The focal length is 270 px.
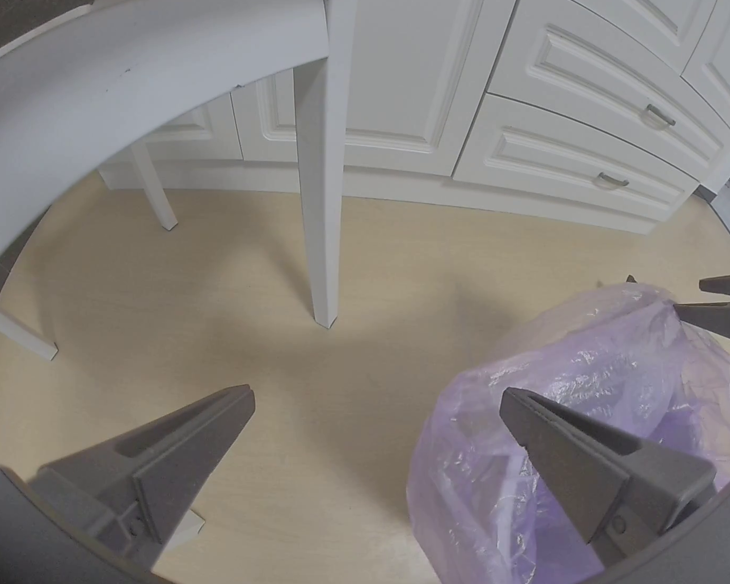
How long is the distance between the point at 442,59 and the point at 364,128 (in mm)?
166

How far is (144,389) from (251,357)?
0.557ft

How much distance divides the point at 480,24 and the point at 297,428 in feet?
1.95

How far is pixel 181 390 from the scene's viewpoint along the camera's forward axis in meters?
0.34

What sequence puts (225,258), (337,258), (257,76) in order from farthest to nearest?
(225,258)
(337,258)
(257,76)

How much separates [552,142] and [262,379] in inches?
25.06

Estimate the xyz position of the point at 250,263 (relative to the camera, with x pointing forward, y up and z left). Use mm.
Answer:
(448, 45, 195)

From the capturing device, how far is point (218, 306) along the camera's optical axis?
0.40m

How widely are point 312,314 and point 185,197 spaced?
0.40 m

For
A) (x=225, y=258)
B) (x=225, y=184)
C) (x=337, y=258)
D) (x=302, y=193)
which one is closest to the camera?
(x=302, y=193)

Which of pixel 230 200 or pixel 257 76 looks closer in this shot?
pixel 257 76

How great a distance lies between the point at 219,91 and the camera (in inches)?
2.81

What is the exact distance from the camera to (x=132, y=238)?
0.44m

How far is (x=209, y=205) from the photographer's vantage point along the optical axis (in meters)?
0.50

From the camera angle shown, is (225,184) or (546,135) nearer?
(546,135)

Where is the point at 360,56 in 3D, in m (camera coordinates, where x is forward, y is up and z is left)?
(0.300, 0.327, 0.010)

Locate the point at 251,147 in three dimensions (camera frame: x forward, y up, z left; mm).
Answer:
(428, 253, 206)

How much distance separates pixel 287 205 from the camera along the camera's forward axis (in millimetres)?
523

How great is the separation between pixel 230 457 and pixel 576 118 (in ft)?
2.48

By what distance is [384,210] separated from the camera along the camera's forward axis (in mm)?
544

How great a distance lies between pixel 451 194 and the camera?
53.8 centimetres

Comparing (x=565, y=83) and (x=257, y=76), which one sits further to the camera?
(x=565, y=83)

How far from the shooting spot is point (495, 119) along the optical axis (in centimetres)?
37.5
